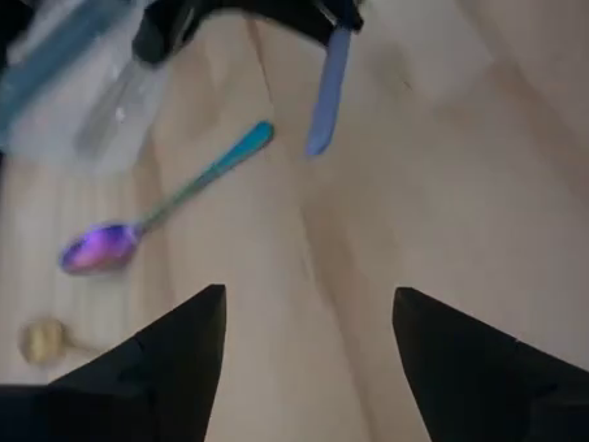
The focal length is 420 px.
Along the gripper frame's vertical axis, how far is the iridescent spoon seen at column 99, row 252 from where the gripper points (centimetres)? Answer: down: 6.7 centimetres
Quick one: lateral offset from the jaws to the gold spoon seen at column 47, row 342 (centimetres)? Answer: left: 20.0 centimetres
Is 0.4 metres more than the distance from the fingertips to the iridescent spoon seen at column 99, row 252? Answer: yes
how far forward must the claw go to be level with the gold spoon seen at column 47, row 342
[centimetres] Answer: ~19.4 centimetres
